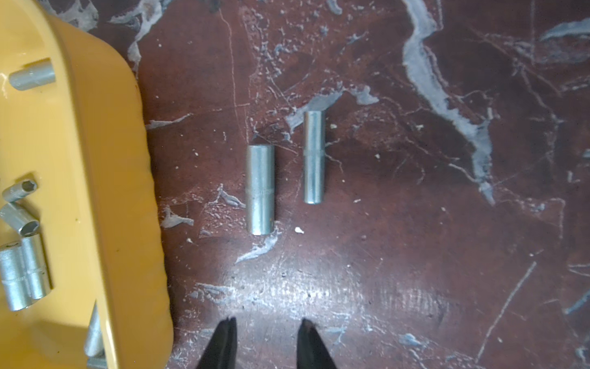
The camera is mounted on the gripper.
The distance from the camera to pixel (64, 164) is 0.18m.
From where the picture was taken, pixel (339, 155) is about 0.16m away.
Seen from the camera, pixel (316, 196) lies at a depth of 0.15m.
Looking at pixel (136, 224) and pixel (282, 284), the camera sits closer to pixel (136, 224).
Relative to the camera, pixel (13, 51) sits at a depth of 0.16m.
